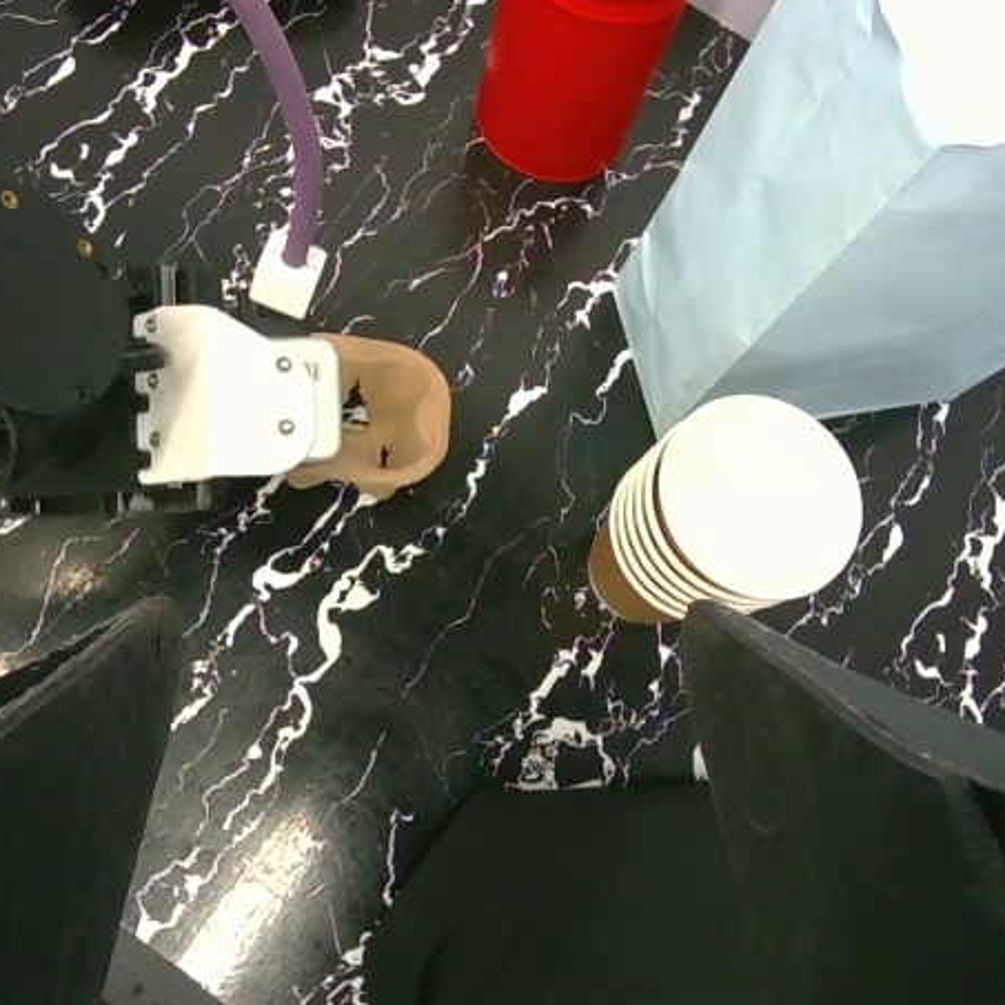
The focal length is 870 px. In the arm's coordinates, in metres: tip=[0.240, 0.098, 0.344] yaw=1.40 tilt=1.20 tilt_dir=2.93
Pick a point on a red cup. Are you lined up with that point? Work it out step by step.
Red cup: at (575, 43)
Going straight down, the gripper lands at: (365, 741)
Gap right in the picture ≈ 0.101 m
Gap up in the picture ≈ 0.358 m
Picture right, in the arm's axes = (cos(yaw), sin(yaw)) = (cos(1.40), sin(1.40)) = (0.170, 0.985)
Picture up, in the arm's axes = (-sin(yaw), cos(yaw)) = (-0.985, 0.170)
Move = gap right × picture right + gap up × picture up = 0.101 × (0.170, 0.985) + 0.358 × (-0.985, 0.170) = (-0.335, 0.160) m
Goal = tip + move = (0.240, 0.098) + (-0.335, 0.160) = (-0.095, 0.258) m
Distance to move = √((-0.335)² + 0.160²) = 0.371 m
Lined up (within 0.02 m)? 0.371 ≥ 0.02, so no
